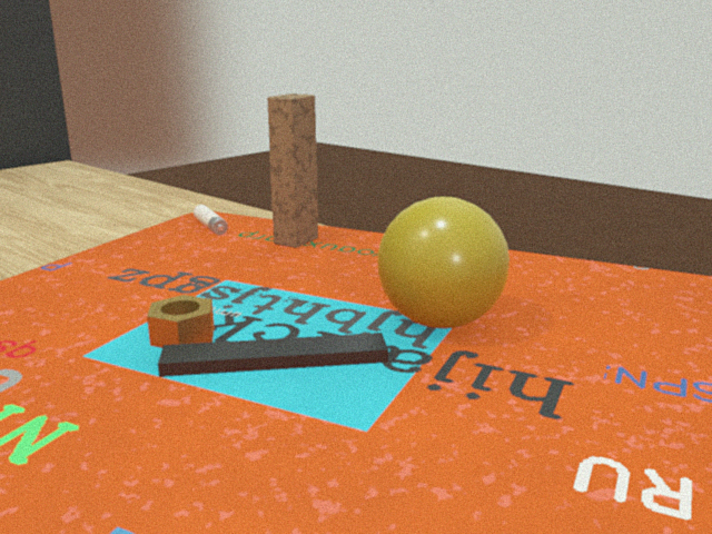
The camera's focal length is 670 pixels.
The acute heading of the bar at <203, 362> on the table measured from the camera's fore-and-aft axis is 83 degrees.
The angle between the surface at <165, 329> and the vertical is 0 degrees.
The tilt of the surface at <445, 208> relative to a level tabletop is 18 degrees.
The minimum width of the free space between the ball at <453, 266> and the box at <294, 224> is 10 cm.
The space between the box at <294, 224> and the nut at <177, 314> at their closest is 12 cm.
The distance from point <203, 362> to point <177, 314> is 5 cm.
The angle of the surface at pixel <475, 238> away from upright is 39 degrees.
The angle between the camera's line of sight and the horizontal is 19 degrees.
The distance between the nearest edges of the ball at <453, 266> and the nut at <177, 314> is 7 cm.
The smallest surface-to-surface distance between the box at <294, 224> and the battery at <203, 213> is 4 cm.
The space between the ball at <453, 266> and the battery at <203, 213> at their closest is 16 cm.
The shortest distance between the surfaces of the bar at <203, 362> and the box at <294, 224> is 14 cm.
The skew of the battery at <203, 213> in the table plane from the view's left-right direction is 62 degrees.
